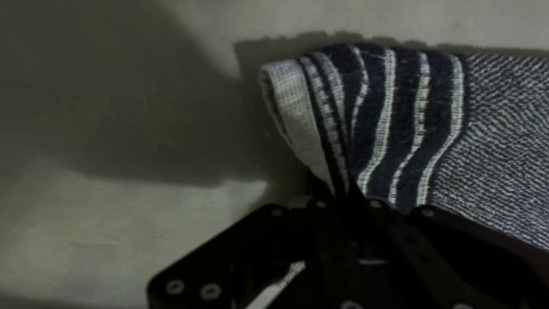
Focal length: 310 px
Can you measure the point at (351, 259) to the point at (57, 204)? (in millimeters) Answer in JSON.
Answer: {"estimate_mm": 137}
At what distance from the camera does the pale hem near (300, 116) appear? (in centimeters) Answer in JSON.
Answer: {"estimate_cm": 14.3}
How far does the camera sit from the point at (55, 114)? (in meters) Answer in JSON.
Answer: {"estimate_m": 0.136}
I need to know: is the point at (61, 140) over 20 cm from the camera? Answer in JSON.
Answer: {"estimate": false}
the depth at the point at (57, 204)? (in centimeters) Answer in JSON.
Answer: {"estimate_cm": 14.8}
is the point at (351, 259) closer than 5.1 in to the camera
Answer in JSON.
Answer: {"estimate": true}
